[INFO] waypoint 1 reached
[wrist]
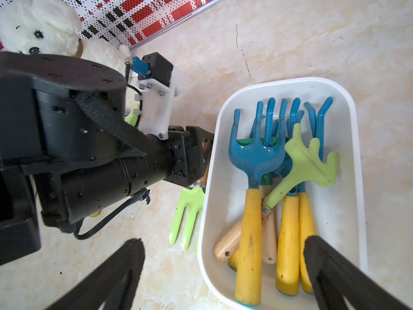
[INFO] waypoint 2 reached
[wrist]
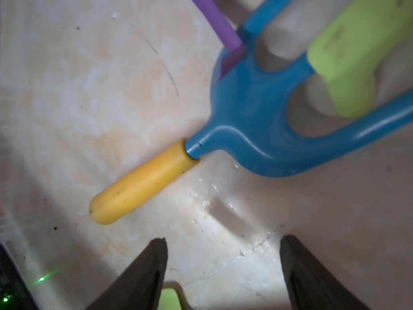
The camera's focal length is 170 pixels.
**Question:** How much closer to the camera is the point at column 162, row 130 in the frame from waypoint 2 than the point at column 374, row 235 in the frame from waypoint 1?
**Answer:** 4.6 centimetres

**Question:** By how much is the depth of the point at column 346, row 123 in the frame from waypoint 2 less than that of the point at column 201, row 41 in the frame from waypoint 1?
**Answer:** 34.7 centimetres

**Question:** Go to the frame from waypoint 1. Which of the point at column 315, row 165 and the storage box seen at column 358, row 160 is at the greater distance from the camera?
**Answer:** the point at column 315, row 165

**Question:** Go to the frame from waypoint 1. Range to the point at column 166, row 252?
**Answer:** around 30.3 centimetres

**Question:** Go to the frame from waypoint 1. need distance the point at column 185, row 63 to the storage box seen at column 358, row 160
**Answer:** around 39.9 centimetres

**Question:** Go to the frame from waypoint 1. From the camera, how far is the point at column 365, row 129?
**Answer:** around 21.4 centimetres

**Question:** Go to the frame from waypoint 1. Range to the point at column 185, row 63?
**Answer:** around 42.8 centimetres

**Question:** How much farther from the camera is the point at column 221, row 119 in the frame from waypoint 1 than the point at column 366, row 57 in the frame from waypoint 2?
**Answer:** 19.6 centimetres

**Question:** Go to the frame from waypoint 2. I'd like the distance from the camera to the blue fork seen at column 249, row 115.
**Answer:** around 8.3 centimetres

